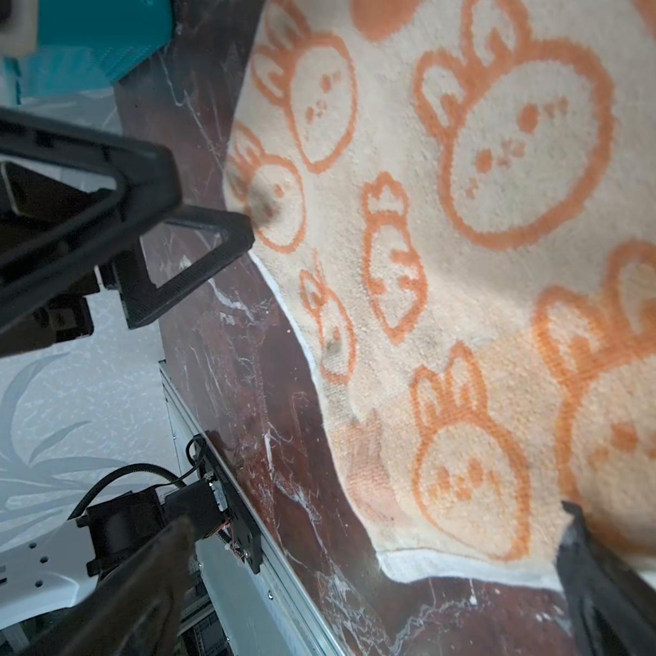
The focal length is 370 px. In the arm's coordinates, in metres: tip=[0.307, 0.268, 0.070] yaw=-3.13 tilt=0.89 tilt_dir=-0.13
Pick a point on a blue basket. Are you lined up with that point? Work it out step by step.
Blue basket: pixel (96, 37)
Spot straight below the gripper: (493, 444)
Gap right in the picture ≈ -0.286 m
Gap up in the picture ≈ 0.165 m
Picture right, in the arm's axes = (cos(yaw), sin(yaw)) = (cos(-3.13), sin(-3.13)) = (-1.000, -0.012)
Picture up, in the arm's axes = (-sin(yaw), cos(yaw)) = (0.012, -1.000)
Move = gap right · picture right + gap up · picture up = -0.286 · (-1.000, -0.012) + 0.165 · (0.012, -1.000) = (0.288, -0.162) m
Target = tip + move = (0.307, 0.268) + (0.288, -0.162) = (0.595, 0.106) m
Length of the move = √(0.288² + (-0.162)²) = 0.330 m
Lined up (within 0.02 m)? 0.330 ≥ 0.02, so no
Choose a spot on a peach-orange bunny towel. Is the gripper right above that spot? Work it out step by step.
Peach-orange bunny towel: pixel (577, 208)
Spot straight below the gripper: (493, 444)
Gap right in the picture ≈ 0.014 m
Gap up in the picture ≈ 0.074 m
Picture right, in the arm's axes = (cos(yaw), sin(yaw)) = (cos(-3.13), sin(-3.13)) = (-1.000, -0.012)
Picture up, in the arm's axes = (-sin(yaw), cos(yaw)) = (0.012, -1.000)
Move = gap right · picture right + gap up · picture up = 0.014 · (-1.000, -0.012) + 0.074 · (0.012, -1.000) = (-0.013, -0.074) m
Target = tip + move = (0.307, 0.268) + (-0.013, -0.074) = (0.294, 0.194) m
Length of the move = √((-0.013)² + (-0.074)²) = 0.075 m
Lined up (within 0.02 m)? 0.075 ≥ 0.02, so no
